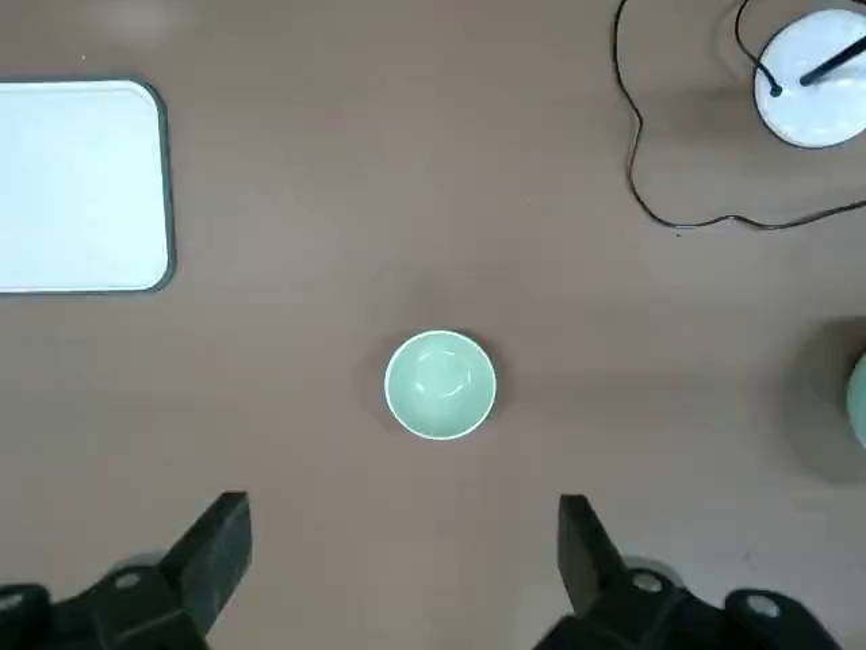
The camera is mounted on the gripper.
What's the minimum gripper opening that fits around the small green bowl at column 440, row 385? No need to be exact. The small green bowl at column 440, row 385: about 0.13 m.
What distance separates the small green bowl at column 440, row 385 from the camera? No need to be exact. It's 0.61 m away.
